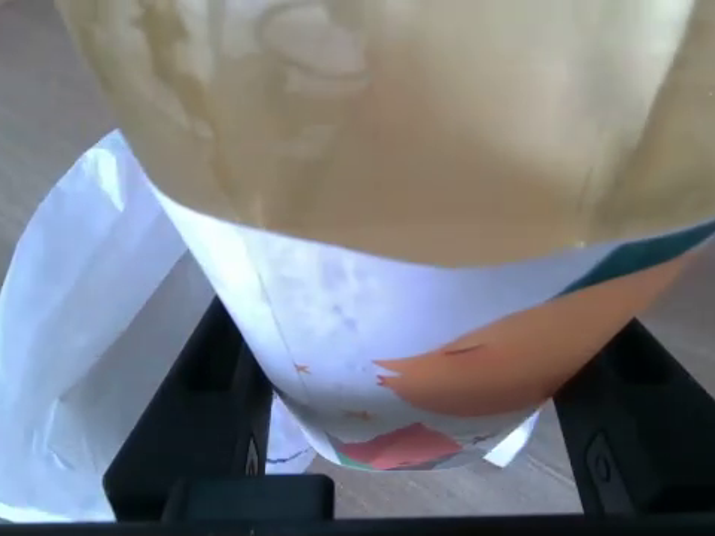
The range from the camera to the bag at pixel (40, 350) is 276 mm.
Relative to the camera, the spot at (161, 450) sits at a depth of 71 mm.
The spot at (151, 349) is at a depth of 330 mm.
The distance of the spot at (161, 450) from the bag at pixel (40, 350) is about 257 mm.
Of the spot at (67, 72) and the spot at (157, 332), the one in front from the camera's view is the spot at (157, 332).
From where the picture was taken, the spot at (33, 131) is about 465 mm away.
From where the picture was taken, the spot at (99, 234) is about 324 mm away.
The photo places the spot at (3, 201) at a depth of 419 mm.
